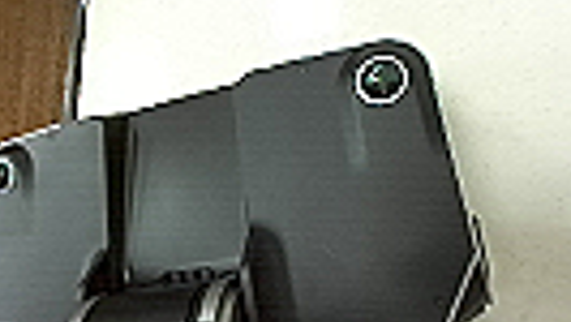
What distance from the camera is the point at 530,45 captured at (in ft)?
2.18

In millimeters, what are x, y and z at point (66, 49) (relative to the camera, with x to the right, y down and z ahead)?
(-506, -258, 897)

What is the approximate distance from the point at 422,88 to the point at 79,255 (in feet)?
1.52

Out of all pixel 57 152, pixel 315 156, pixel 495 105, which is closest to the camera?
pixel 315 156

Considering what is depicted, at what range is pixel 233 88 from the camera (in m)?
0.47

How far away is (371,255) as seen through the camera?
0.39 m

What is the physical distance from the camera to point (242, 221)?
462 mm

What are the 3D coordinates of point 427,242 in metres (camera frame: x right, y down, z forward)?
(0.139, 0.081, 0.382)

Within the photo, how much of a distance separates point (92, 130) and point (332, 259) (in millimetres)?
369

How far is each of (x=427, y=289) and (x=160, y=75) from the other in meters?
0.68

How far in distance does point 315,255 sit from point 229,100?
0.24 meters

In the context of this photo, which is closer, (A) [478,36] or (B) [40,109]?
(A) [478,36]

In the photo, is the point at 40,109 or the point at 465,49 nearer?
the point at 465,49

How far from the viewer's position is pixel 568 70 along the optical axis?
649mm

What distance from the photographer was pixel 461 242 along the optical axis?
0.37 metres

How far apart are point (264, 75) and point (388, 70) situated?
5.45 inches

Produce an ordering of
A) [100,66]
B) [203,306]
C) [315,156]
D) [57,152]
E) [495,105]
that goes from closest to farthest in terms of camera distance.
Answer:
[203,306] < [315,156] < [57,152] < [495,105] < [100,66]

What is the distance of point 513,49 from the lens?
670mm

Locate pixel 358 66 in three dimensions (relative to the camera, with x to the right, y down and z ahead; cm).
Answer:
(7.9, -10.2, 42.6)

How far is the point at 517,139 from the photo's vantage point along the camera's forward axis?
0.66 m

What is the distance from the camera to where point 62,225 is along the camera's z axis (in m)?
0.51

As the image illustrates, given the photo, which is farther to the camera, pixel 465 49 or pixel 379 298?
pixel 465 49

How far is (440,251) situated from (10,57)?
39.99 inches
